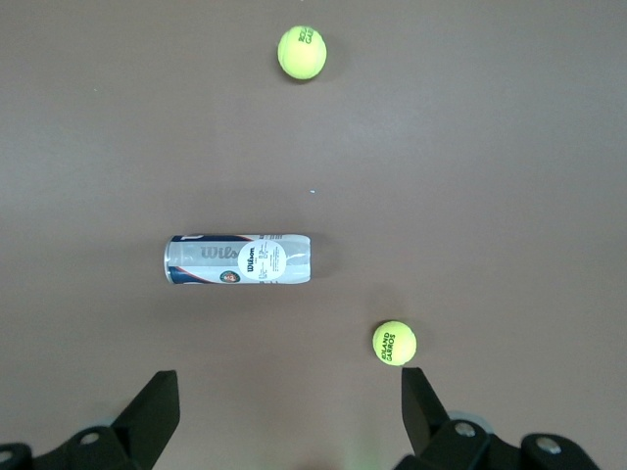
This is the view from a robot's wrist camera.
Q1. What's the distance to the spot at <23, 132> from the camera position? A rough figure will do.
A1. About 583 mm.

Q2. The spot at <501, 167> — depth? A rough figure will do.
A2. It's roughly 596 mm from the lens.

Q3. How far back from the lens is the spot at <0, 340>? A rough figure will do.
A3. Maybe 642 mm.

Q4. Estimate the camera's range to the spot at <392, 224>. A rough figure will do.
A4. It's about 611 mm away.

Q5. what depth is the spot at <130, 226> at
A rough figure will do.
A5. Maybe 611 mm.

